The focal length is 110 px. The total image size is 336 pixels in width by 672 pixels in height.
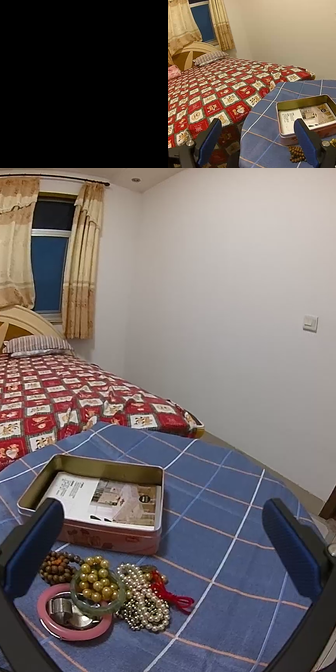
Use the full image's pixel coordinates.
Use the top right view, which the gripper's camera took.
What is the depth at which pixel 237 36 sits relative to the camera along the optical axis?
245.0 centimetres

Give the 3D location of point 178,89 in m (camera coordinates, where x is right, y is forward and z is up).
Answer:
(-0.763, 1.009, -0.044)

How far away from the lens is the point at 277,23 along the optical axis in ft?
5.66

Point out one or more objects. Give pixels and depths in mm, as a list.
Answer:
- brown beads (296, 153): 219 mm

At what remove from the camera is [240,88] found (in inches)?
24.88

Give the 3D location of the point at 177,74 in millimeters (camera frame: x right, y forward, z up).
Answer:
(-1181, 1549, 162)

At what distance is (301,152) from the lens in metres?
0.22

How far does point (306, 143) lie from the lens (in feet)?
0.24

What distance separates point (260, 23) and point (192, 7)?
4.881 ft

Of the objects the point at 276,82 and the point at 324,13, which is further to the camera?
the point at 324,13

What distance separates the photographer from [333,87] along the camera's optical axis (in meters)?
0.45

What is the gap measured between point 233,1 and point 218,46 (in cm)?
116.1

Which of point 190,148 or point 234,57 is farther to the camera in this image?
point 234,57

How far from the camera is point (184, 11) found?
162.1 cm

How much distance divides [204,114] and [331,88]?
1.986 feet

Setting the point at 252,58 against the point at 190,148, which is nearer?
the point at 190,148

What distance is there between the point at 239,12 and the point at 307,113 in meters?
2.67

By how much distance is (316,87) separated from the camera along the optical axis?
1.597 ft
